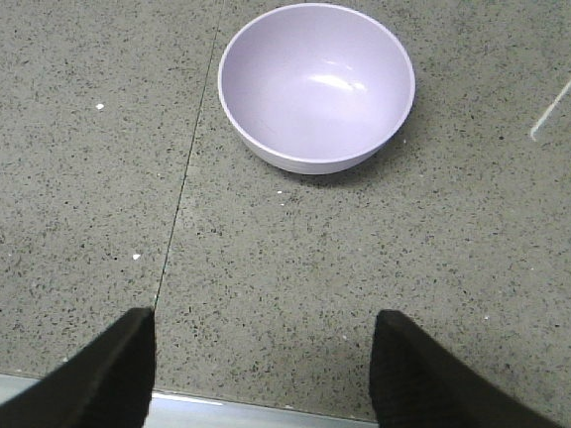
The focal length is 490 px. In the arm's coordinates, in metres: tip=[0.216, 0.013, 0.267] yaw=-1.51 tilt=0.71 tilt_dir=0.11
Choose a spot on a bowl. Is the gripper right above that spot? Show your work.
Bowl: pixel (317, 81)
Where the gripper would land: (272, 377)
Error right in the image ≈ 0.032 m
Error up in the image ≈ 0.219 m
Image right, in the arm's axes = (cos(yaw), sin(yaw)) = (cos(-1.51), sin(-1.51)) = (0.061, -0.998)
Image up, in the arm's axes = (-sin(yaw), cos(yaw)) = (0.998, 0.061)
Move = error right * image right + error up * image up = 0.032 * (0.061, -0.998) + 0.219 * (0.998, 0.061) = (0.221, -0.019) m
Target = tip + move = (0.216, 0.013) + (0.221, -0.019) = (0.437, -0.006) m
Distance to move = sqrt(0.221^2 + (-0.019)^2) = 0.222 m
Lined up (within 0.02 m)? 0.222 >= 0.02, so no
